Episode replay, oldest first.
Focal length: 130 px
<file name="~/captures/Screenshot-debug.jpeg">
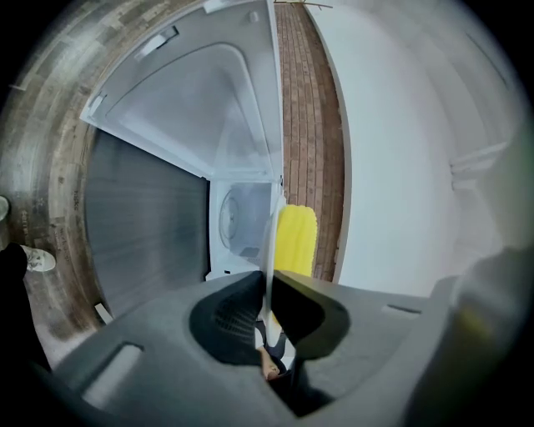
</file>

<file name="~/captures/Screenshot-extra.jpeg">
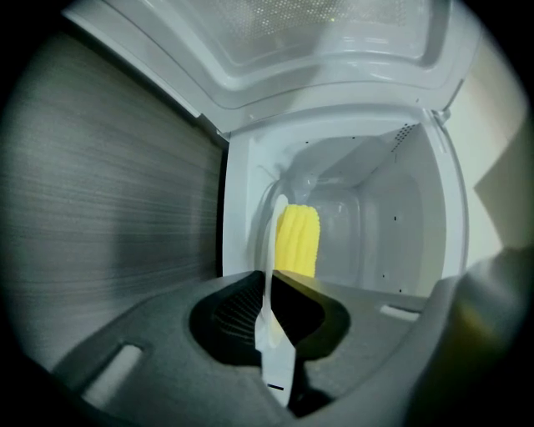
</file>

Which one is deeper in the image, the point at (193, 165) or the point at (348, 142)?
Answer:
point at (348, 142)
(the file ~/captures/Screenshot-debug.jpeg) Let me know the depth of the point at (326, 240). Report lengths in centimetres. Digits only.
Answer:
82.8
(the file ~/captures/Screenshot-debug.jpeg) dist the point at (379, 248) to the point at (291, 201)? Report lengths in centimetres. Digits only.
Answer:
68.6
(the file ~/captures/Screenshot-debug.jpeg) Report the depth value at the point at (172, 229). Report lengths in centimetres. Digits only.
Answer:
26.2
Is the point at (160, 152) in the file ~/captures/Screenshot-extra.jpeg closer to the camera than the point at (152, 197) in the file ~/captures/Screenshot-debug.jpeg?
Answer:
yep
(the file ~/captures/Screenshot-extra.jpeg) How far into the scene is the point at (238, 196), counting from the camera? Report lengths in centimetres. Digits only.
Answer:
12.0
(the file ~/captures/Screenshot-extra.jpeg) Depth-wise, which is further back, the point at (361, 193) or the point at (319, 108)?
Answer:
point at (361, 193)
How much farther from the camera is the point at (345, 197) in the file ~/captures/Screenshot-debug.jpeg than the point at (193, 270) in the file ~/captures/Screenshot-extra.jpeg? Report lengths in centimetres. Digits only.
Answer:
61.3
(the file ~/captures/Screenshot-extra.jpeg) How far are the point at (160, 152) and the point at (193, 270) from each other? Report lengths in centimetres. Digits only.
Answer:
10.9
